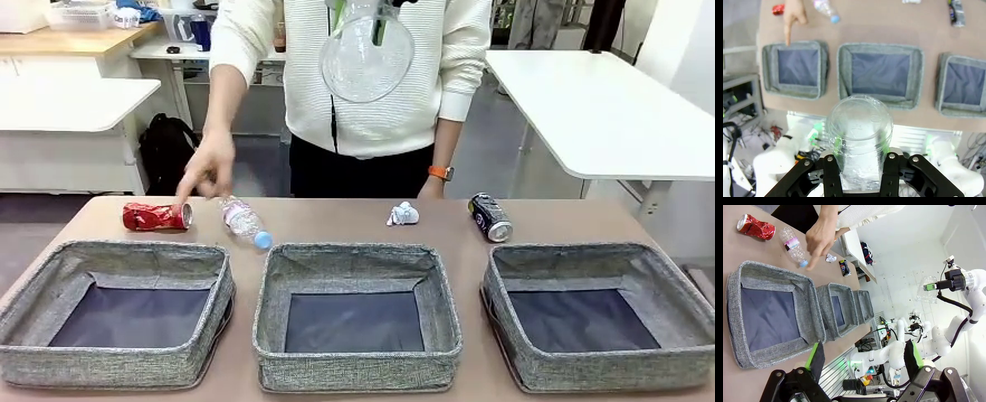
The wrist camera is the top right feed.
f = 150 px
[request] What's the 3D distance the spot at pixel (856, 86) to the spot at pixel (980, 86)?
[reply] 0.538 meters
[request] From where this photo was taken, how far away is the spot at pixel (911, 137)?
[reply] 0.775 meters
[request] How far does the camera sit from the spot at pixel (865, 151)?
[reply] 0.098 meters
